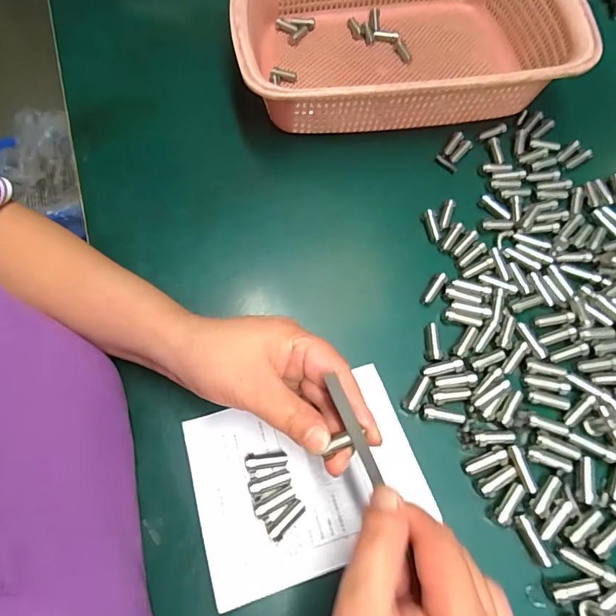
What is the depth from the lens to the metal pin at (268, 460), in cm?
26.9
